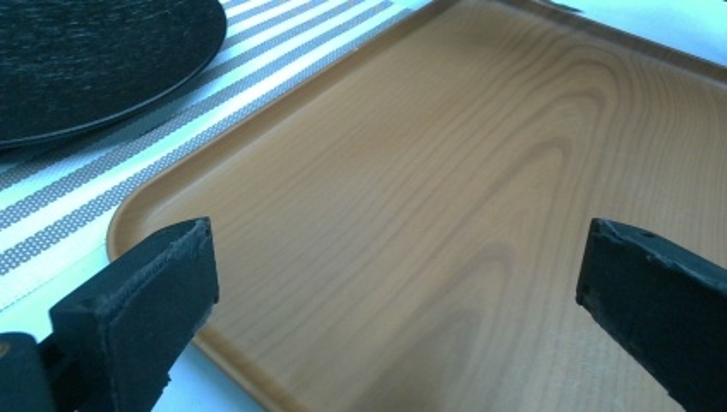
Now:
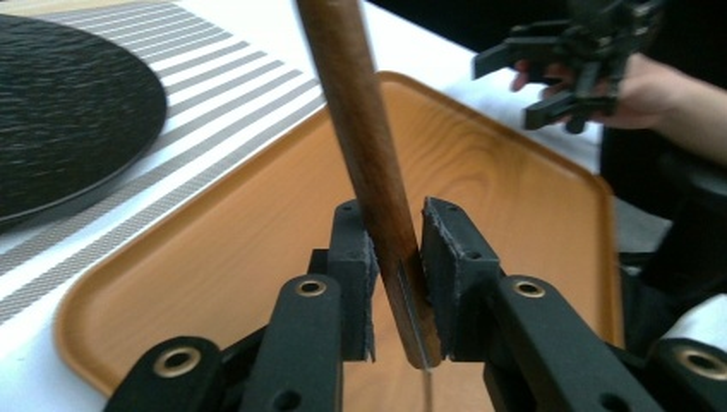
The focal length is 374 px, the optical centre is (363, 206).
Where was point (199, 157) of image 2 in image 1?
[261, 80]
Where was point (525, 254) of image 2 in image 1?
[661, 181]
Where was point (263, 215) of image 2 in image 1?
[327, 135]
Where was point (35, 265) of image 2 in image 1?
[99, 182]
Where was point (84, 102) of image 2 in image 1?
[149, 31]
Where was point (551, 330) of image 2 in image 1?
on the gripper
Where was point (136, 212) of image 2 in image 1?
[196, 133]
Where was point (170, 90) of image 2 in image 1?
[233, 19]
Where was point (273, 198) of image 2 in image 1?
[339, 118]
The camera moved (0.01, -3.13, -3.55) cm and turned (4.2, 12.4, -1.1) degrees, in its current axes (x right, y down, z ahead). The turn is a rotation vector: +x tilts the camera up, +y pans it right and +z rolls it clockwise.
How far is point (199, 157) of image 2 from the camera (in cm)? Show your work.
Match in image 1: (261, 80)
Lens distortion: small
Corrected for the turn = (261, 80) rotated by (-4.2, -12.4, 1.1) degrees = (173, 98)
Disparity in y = 98 - 157 = -59 px
Pixels from centre = 98 - 206 = -108 px
Depth = (focal length * move down - pixels from centre * move ahead) / disparity = (374 * (-3.13) - (-108) * (-3.55)) / (-59) = (-1170.62 - 383.4) / (-59) = -1554.02 / (-59) = 26.3 cm
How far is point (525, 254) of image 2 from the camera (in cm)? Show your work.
Match in image 1: (661, 181)
Lens distortion: small
Corrected for the turn = (661, 181) rotated by (-4.2, -12.4, 1.1) degrees = (546, 214)
Disparity in y = 214 - 254 = -40 px
Pixels from centre = 214 - 206 = 8 px
Depth = (focal length * move down - pixels from centre * move ahead) / disparity = (374 * (-3.13) - 8 * (-3.55)) / (-40) = (-1170.62 - (-28.4)) / (-40) = -1142.22 / (-40) = 28.6 cm
